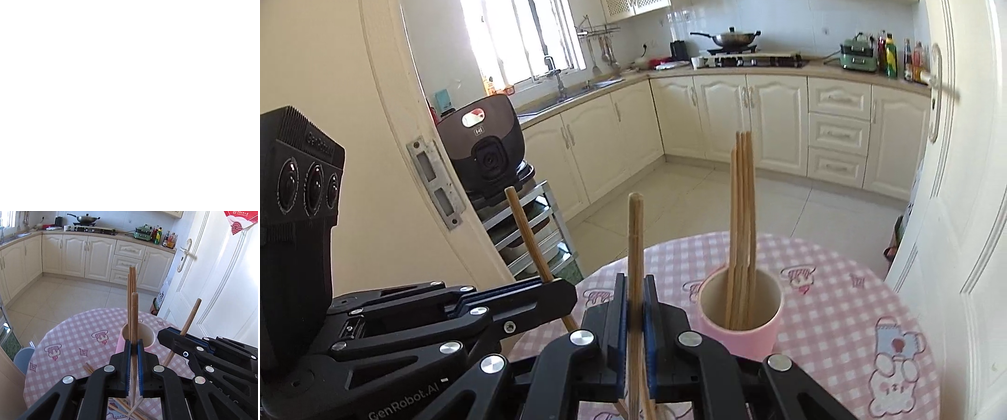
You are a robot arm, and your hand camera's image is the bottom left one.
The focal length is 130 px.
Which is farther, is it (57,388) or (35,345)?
(35,345)

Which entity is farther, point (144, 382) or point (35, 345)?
point (35, 345)

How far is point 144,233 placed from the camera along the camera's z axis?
61.85 inches

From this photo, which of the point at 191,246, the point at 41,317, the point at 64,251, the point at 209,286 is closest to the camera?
the point at 209,286

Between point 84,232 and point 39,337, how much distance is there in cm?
142.5

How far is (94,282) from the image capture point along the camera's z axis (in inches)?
76.78

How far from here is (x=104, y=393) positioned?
0.207 ft

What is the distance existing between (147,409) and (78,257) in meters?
1.943

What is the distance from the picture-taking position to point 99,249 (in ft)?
5.295

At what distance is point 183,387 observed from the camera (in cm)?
6.6

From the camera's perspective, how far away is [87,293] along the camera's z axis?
67.72 inches

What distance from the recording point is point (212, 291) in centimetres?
52.7

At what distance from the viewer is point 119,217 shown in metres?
1.703

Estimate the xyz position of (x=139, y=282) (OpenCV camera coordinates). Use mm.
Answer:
(156, -496, 1921)

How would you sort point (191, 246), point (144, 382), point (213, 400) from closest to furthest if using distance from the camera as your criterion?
1. point (213, 400)
2. point (144, 382)
3. point (191, 246)

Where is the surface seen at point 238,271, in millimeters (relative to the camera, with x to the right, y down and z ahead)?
(439, -175, 376)

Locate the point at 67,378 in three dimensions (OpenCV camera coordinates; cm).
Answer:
(-3.7, 3.8, 6.8)

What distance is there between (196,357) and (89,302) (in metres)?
1.613

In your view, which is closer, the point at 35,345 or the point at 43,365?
the point at 43,365

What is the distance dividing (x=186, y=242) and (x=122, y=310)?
2.075ft

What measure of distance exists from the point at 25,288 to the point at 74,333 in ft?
5.804

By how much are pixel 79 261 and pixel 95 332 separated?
1.688 metres

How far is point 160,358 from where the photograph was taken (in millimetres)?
373
